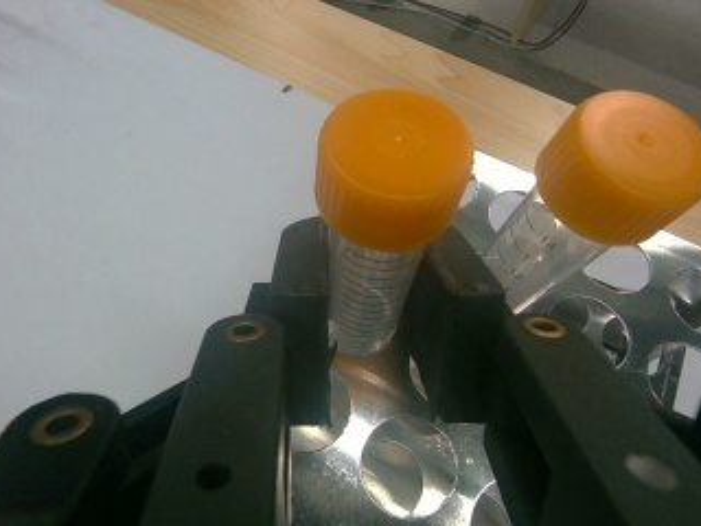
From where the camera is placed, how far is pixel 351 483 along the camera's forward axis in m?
0.09

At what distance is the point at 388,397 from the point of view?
9.8cm

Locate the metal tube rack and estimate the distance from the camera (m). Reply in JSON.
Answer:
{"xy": [699, 301], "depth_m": 0.119}

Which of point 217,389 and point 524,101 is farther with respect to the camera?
point 524,101

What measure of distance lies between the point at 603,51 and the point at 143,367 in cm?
160.0

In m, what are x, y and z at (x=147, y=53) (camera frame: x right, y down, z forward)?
(-0.112, -0.116, 0.257)

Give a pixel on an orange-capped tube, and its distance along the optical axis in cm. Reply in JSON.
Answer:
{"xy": [384, 231], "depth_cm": 5.8}

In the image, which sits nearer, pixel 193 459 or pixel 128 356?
pixel 193 459

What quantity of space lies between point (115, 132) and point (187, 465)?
0.726ft

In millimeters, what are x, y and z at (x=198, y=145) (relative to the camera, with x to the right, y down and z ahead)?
(-73, -57, 227)

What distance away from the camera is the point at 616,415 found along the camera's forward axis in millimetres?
56

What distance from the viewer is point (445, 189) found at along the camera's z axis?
54mm

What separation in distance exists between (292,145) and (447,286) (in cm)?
17.1

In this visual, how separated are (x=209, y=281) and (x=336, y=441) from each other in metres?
0.11

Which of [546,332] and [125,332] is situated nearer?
[546,332]

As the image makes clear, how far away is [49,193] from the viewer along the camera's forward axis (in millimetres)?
207

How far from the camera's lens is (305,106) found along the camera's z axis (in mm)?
244

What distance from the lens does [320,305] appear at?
76 mm

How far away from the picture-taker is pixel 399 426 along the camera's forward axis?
0.10 meters
